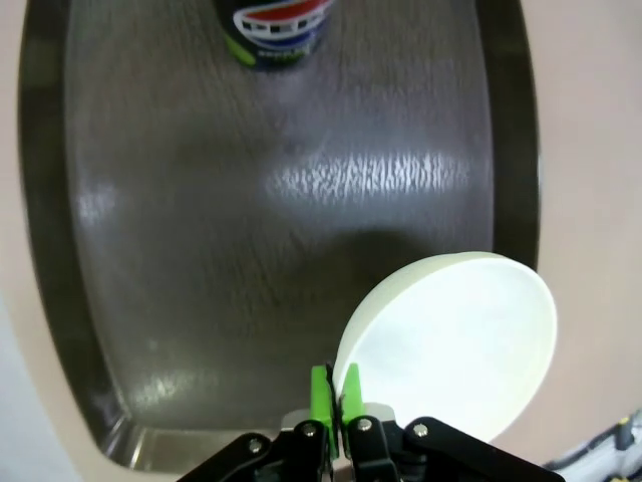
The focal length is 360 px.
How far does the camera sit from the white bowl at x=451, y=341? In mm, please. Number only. 156
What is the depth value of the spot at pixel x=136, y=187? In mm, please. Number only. 167
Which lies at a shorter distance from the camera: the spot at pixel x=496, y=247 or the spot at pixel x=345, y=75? spot at pixel x=345, y=75
